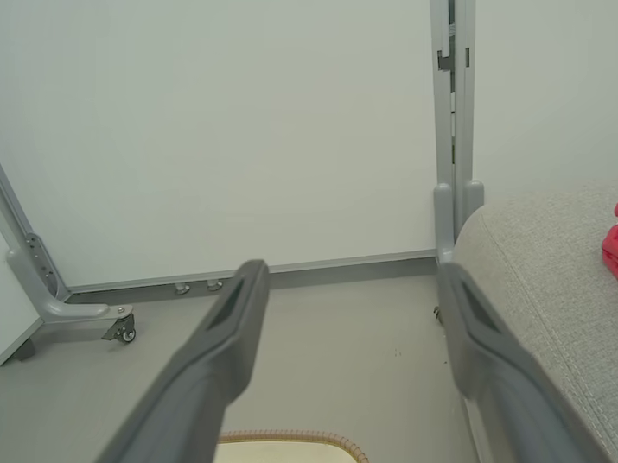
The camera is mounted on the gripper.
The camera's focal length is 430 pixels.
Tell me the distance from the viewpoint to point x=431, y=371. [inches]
Its depth is about 28.9 inches.

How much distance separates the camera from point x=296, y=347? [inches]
Looks like 33.9 inches.

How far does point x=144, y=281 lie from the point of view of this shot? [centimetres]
About 107.9 centimetres from the camera.

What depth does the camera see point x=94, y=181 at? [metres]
Roughly 0.970 metres.

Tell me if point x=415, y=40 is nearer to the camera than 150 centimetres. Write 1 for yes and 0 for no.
1

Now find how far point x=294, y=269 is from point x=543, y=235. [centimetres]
About 65.9 centimetres.

